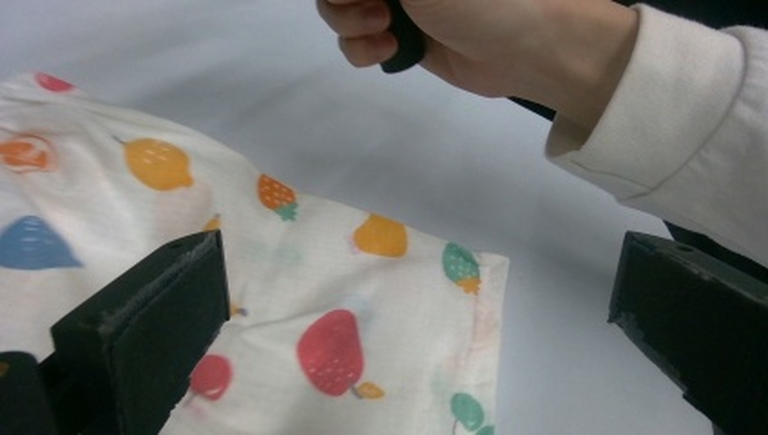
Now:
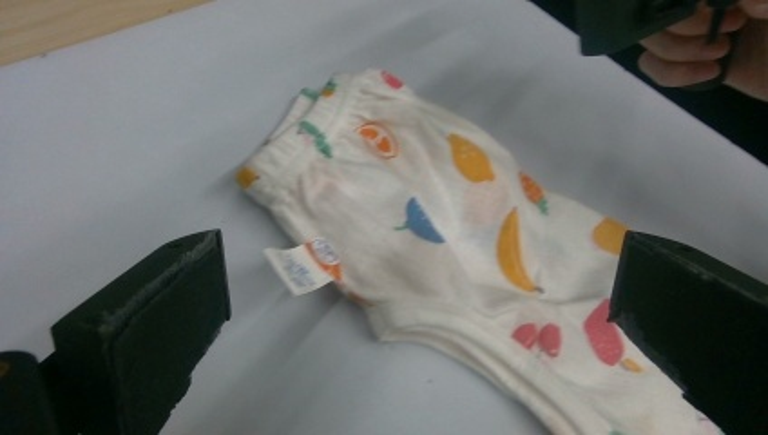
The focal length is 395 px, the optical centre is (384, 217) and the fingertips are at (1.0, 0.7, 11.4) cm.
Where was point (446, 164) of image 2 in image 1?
[122, 172]
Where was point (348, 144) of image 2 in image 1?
out of view
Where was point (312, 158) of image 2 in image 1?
out of view
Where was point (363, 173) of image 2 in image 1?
out of view
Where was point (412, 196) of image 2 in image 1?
[27, 215]
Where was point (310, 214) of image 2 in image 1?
out of view
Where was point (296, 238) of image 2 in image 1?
out of view
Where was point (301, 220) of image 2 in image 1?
out of view
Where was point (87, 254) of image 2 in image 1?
out of view
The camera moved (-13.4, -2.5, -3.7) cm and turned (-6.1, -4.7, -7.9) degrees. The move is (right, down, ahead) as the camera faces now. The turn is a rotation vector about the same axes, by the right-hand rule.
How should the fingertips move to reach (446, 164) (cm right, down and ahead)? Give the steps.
Match in image 1: (122, 172)
Lens distortion: small
Corrected for the turn = (122, 172) rotated by (6.1, 4.7, 7.9) degrees = (172, 99)
Disparity in x = 172 - 446 = -274 px
Pixels from centre = 172 - 384 = -212 px
Depth = (focal length * move right - pixels from centre * move ahead) / disparity = (395 * (-13.4) - (-212) * (-3.7)) / (-274) = (-5293 - 784.4) / (-274) = -6077.4 / (-274) = 22.2 cm
Right of the camera = (x - centre x) * depth / focal length = (446 - 384) * 22.2 / 395 = 3.5 cm
Down from the camera = (y - centre y) * depth / focal length = (164 - 217) * 22.2 / 395 = -3.0 cm
From the fingertips = (right, down, depth) - fingertips = (3.5, -3.0, 22.2) - (1.0, 0.7, 11.4) = (2.5, -3.7, 10.8) cm
Between the fingers? no
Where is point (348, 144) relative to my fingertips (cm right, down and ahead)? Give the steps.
Match in image 1: out of view, so can't triangulate
Depth by eye ~ 20.2 cm
Right of the camera = (x - centre x) * depth / focal length = (348 - 384) * 20.2 / 395 = -1.8 cm
Down from the camera = (y - centre y) * depth / focal length = (144 - 217) * 20.2 / 395 = -3.7 cm
From the fingertips = (right, down, depth) - fingertips = (-1.8, -3.7, 20.2) - (1.0, 0.7, 11.4) = (-2.8, -4.4, 8.8) cm
Between the fingers? no
